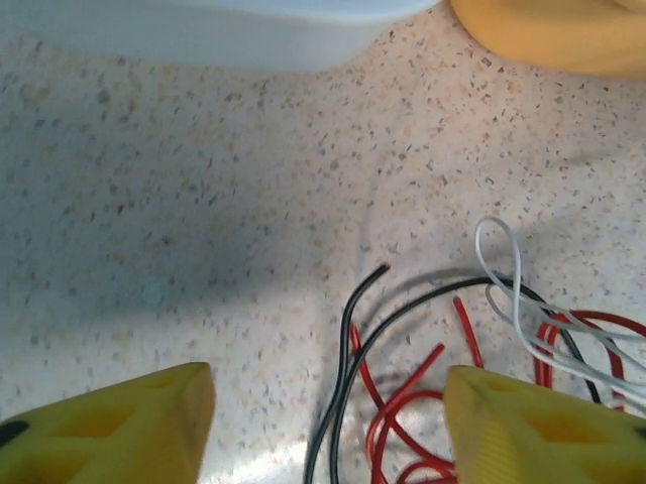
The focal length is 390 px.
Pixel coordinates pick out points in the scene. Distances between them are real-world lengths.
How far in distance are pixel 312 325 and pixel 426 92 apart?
0.106 m

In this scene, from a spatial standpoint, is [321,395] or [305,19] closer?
[305,19]

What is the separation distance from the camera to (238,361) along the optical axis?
0.146 meters

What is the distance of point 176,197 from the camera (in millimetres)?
141

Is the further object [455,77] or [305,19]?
[455,77]

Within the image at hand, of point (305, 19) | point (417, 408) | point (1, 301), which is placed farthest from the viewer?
point (417, 408)

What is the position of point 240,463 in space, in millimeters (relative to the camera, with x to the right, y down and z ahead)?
(-31, 84, 147)

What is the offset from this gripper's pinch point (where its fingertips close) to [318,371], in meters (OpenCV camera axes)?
(-0.003, 0.017, 0.060)

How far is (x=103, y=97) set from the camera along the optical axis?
0.136 metres

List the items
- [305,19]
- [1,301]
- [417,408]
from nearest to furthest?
[305,19] < [1,301] < [417,408]

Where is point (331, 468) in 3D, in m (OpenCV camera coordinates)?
(0.003, 0.089, 0.153)

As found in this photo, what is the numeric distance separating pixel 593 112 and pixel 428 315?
124mm

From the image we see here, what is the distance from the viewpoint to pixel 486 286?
17.0 centimetres

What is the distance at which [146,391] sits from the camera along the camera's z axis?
0.075 metres

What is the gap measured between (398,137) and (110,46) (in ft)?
0.349

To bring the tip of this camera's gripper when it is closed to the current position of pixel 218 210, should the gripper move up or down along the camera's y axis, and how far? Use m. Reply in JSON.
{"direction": "up", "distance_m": 0.046}

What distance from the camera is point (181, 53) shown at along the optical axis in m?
0.125

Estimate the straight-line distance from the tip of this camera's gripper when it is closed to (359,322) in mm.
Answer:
65

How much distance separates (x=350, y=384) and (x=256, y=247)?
2.50 inches

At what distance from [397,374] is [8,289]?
14.4cm

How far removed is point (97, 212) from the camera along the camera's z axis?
0.445 ft

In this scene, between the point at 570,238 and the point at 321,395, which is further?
the point at 570,238

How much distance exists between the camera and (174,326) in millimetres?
141

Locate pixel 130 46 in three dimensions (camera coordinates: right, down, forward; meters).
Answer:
(-0.060, -0.061, 0.121)

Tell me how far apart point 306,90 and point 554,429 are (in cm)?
13.2

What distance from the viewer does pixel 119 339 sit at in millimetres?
137

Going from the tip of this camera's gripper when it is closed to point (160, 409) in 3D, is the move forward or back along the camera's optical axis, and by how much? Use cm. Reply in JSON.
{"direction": "back", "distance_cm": 2.5}
